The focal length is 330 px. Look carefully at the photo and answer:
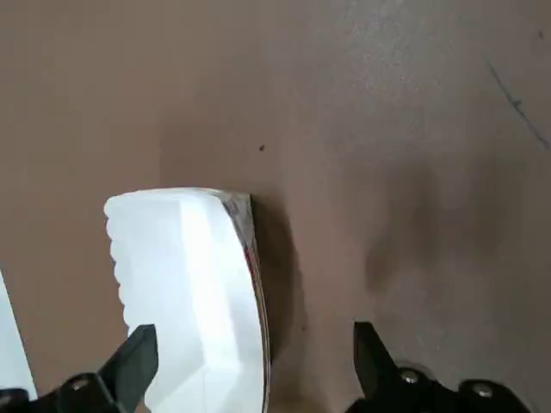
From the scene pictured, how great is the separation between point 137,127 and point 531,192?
0.212m

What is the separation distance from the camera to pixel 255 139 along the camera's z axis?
0.179m

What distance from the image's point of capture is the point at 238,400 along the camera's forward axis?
173mm

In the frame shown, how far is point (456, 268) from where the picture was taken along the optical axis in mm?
148

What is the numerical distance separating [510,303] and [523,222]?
0.036 m

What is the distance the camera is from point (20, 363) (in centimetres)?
35.0

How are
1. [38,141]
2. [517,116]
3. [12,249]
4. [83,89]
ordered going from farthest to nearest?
1. [12,249]
2. [38,141]
3. [83,89]
4. [517,116]

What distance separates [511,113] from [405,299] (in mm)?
93

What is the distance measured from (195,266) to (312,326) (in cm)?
7.6

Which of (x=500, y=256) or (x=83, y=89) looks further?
(x=83, y=89)

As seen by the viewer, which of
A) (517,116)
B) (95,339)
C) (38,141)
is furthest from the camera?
(95,339)

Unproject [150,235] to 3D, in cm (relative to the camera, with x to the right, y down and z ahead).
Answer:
(-6.7, 1.5, 17.7)

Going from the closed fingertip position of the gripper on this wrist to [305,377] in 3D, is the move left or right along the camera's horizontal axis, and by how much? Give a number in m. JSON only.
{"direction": "right", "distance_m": 0.025}

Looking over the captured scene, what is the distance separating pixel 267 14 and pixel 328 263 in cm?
12.9

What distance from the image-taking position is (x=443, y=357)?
158 mm

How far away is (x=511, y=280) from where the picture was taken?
14.0cm

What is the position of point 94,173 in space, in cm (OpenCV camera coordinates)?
(-13.1, -2.5, 23.8)

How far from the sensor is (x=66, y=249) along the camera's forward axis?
0.270 meters

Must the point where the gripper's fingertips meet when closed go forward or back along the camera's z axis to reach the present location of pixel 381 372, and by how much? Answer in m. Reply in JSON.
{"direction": "back", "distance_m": 0.053}

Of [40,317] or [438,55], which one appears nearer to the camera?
[438,55]

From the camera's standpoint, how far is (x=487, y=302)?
0.146 metres

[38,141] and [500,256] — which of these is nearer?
[500,256]

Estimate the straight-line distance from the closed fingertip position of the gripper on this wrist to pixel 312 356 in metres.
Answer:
0.054

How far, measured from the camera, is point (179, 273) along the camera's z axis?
7.66 inches

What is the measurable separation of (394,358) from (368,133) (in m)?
0.114

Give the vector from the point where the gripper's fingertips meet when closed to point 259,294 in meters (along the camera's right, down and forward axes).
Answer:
(0.001, -0.015, -0.005)

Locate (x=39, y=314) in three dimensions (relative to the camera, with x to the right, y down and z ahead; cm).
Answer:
(-22.2, 10.0, 30.9)
